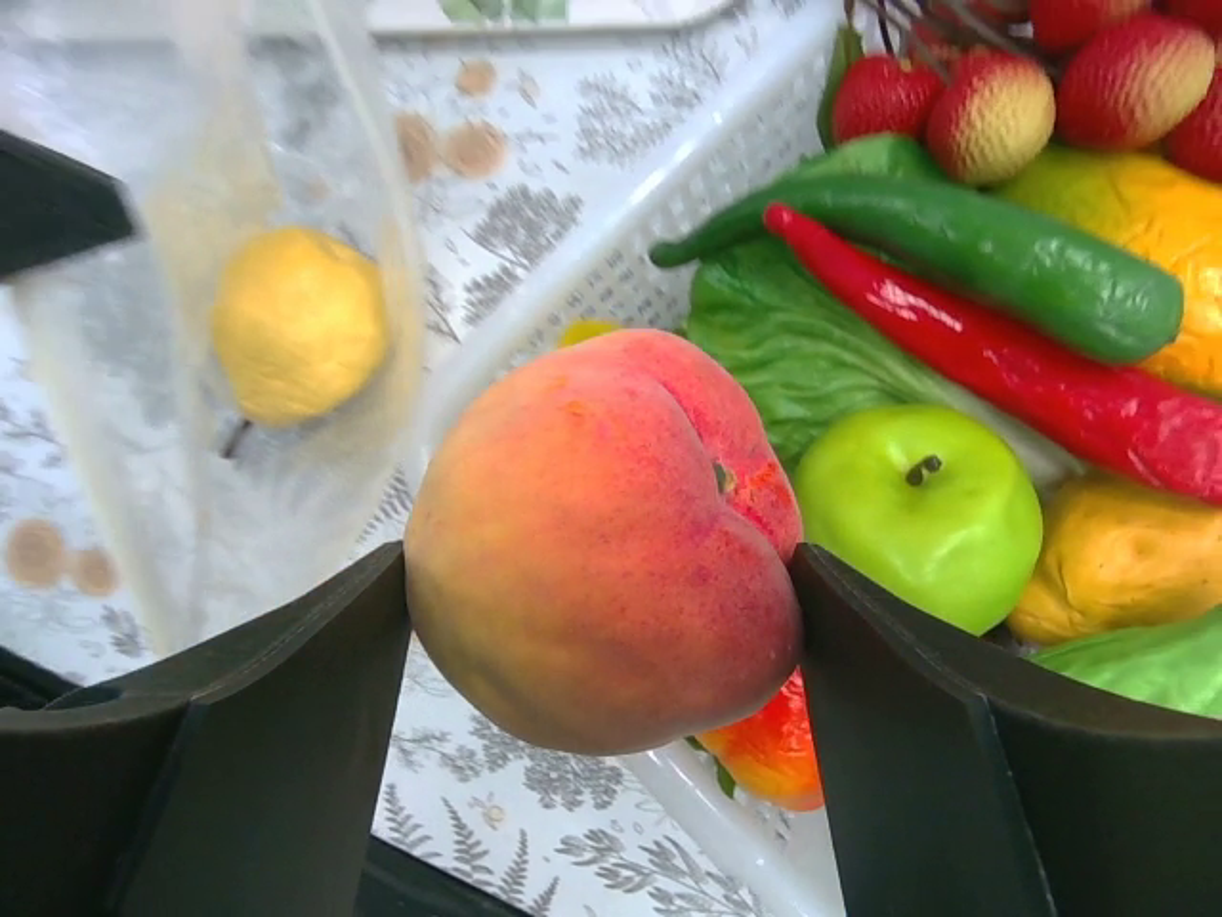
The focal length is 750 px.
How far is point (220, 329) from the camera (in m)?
0.311
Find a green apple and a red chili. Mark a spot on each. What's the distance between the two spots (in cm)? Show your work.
Green apple: pixel (913, 491), depth: about 22.4 cm
Red chili: pixel (1127, 421), depth: about 21.6 cm
Difference in the image plane: about 6.3 cm
Depth difference = 22.4 - 21.6 = 0.8 cm
Distance = sqrt(difference in the image plane^2 + depth difference^2) = sqrt(6.3^2 + 0.8^2) = 6.4 cm
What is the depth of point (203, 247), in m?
0.410
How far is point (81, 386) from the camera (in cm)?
41.7
